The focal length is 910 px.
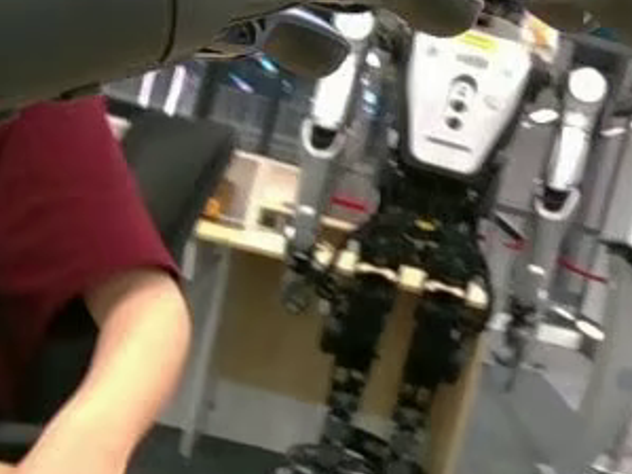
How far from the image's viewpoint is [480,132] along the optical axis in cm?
201.3

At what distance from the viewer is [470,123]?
2.014m

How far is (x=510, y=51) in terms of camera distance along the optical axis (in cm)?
200.2

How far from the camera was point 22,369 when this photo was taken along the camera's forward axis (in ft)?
2.883

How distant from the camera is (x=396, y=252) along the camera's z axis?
218.8 centimetres
